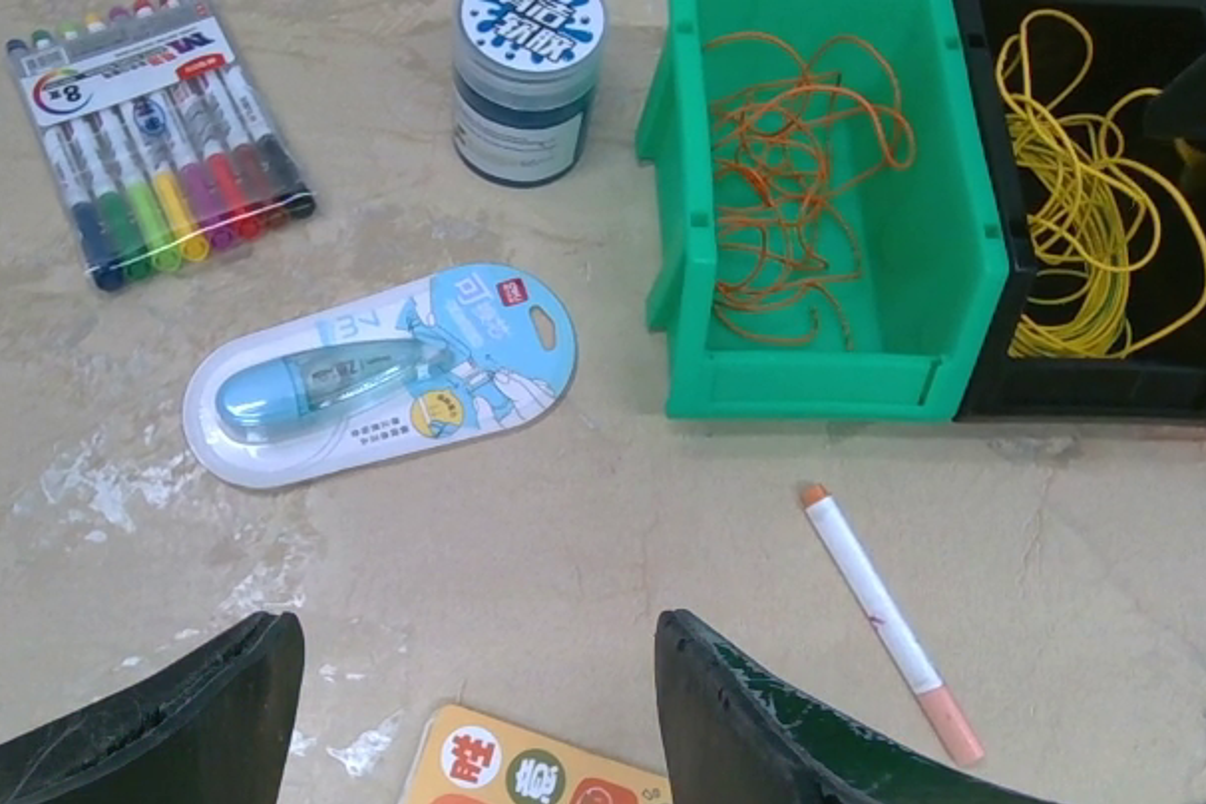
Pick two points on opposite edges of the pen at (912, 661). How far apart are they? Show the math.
Actual size ≈ 12.4 cm
Endpoints: (808, 488), (972, 761)
Apparent size = sqrt((972 - 808)^2 + (761 - 488)^2) = 318 px
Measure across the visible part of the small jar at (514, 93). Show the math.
Actual size ≈ 5.8 cm
Endpoints: (456, 93), (594, 93)
Apparent size = 594 - 456 = 138 px
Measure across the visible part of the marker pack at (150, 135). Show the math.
Actual size ≈ 9.8 cm
Endpoints: (53, 172), (259, 94)
Apparent size = sqrt((259 - 53)^2 + (172 - 94)^2) = 220 px
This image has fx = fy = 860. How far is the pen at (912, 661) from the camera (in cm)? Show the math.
Depth = focal length * actual size / apparent size = 860 * 12.4 / 318 = 33.5 cm
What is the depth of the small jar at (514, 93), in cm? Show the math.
Depth = focal length * actual size / apparent size = 860 * 5.8 / 138 = 36.1 cm
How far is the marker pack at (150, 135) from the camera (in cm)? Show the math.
Depth = focal length * actual size / apparent size = 860 * 9.8 / 220 = 38.3 cm
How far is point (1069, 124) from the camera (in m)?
0.406
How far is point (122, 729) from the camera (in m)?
0.089
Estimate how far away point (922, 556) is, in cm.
36.1
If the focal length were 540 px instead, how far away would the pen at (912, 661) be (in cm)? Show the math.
Depth = focal length * actual size / apparent size = 540 * 12.4 / 318 = 21.1 cm
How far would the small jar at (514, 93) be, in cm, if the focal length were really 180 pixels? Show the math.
Depth = focal length * actual size / apparent size = 180 * 5.8 / 138 = 7.6 cm
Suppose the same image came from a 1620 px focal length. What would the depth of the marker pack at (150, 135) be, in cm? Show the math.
Depth = focal length * actual size / apparent size = 1620 * 9.8 / 220 = 72.2 cm
